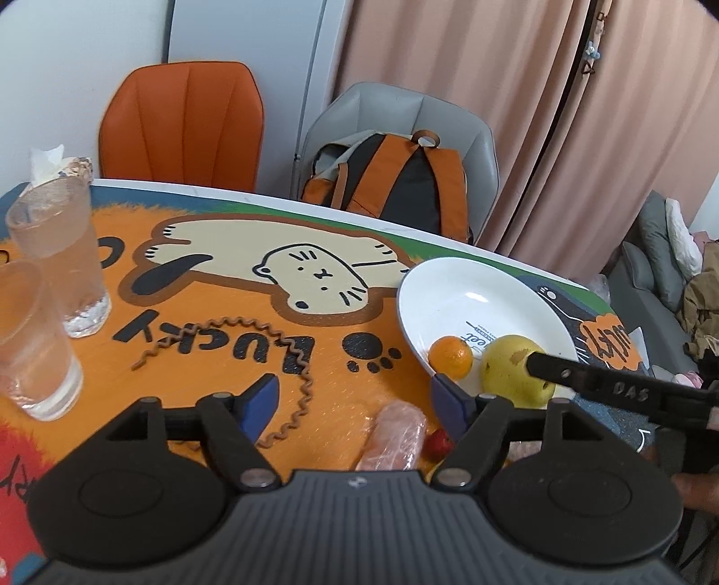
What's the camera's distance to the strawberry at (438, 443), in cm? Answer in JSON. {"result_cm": 22.5}
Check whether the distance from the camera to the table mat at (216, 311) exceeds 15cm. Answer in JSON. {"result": true}
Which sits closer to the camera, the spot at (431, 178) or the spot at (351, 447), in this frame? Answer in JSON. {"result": "spot at (351, 447)"}
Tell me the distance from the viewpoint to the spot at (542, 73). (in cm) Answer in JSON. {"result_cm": 103.2}
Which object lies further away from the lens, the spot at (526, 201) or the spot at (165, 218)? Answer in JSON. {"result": "spot at (526, 201)"}
